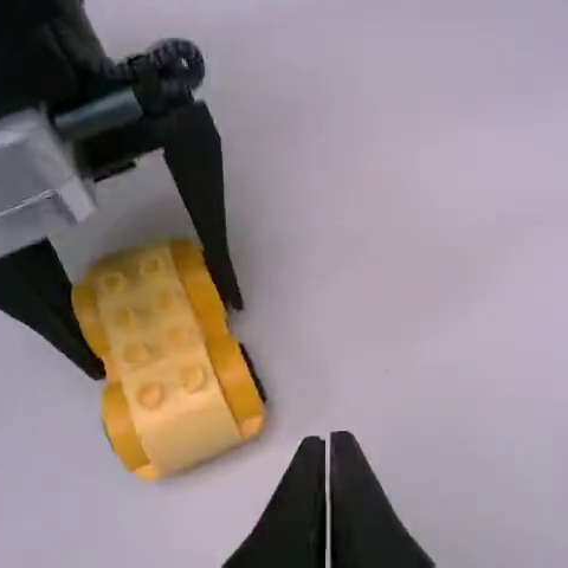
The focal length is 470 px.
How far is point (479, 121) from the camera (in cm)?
27.3
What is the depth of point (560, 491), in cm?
18.4
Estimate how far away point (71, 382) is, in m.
0.207
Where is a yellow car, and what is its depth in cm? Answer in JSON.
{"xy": [160, 343], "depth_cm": 17.3}
